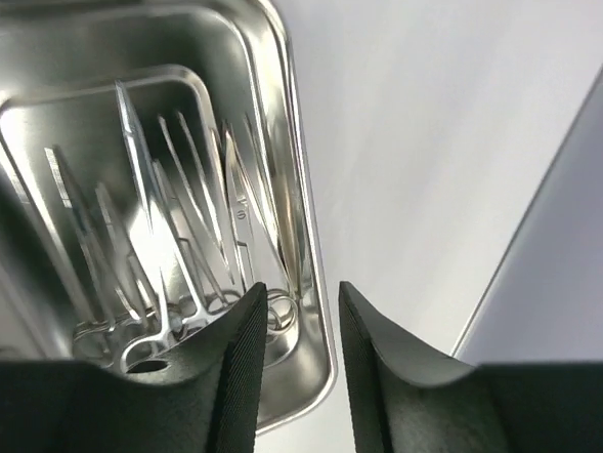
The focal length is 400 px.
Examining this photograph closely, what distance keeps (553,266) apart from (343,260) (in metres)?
0.227

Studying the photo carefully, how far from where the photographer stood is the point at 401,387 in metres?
0.050

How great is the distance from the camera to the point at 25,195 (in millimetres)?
185

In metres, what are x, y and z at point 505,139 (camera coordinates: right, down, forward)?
(0.152, -0.064, 0.292)

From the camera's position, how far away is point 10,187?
0.597 ft

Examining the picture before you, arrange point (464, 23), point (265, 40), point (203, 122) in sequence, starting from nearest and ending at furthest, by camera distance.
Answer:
point (265, 40) → point (203, 122) → point (464, 23)

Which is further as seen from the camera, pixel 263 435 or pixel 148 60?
pixel 263 435

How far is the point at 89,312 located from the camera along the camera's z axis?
21.7 centimetres

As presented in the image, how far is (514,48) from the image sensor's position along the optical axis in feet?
0.868

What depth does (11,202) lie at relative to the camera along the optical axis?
0.605 feet

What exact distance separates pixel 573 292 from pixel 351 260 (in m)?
0.221

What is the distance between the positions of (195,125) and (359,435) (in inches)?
6.48

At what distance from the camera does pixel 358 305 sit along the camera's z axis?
0.111 metres

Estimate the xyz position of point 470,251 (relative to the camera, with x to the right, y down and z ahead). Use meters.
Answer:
(0.139, 0.021, 0.324)

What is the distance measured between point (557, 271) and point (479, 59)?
220 mm

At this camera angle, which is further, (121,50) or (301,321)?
(301,321)

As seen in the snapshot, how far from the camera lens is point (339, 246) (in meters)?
0.270
